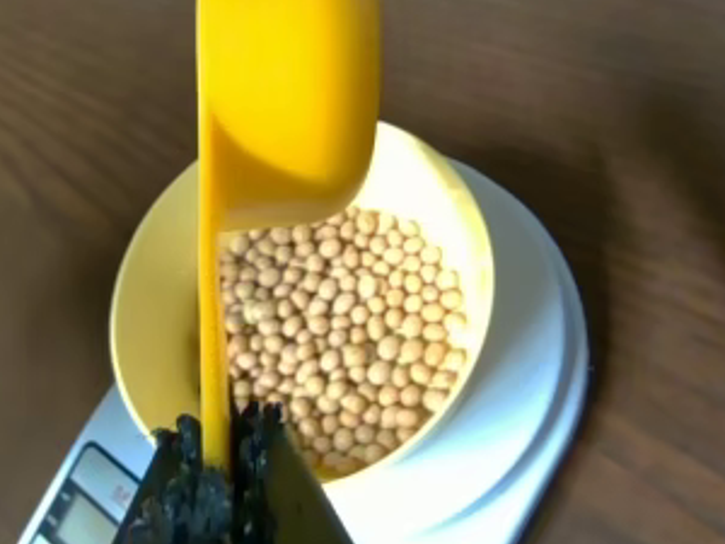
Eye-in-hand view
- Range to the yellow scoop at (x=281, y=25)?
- 0.113 m
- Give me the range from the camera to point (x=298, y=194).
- 0.121 m
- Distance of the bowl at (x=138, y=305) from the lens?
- 0.254 m
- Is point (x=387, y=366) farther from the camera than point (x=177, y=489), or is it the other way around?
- point (x=387, y=366)
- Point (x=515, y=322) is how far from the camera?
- 0.257 m
